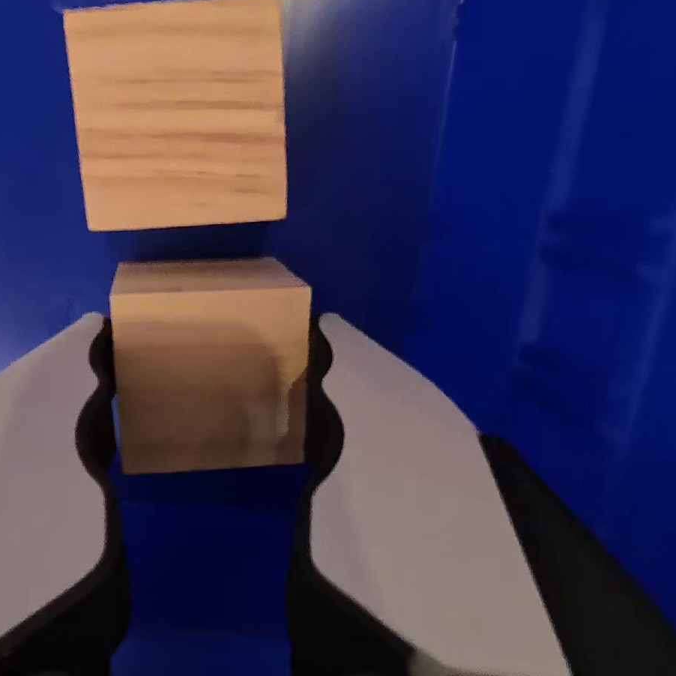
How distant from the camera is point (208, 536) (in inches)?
6.20

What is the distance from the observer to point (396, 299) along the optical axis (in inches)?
6.54

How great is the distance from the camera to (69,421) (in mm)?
87

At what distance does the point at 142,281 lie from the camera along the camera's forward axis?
119mm

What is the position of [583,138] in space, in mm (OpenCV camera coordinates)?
(37, -32, 111)

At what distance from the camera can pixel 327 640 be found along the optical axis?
0.232 feet

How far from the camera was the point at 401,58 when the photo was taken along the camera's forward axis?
15.3 centimetres

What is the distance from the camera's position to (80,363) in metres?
0.099

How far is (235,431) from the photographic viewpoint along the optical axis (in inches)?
4.86

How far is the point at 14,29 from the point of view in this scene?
134 millimetres
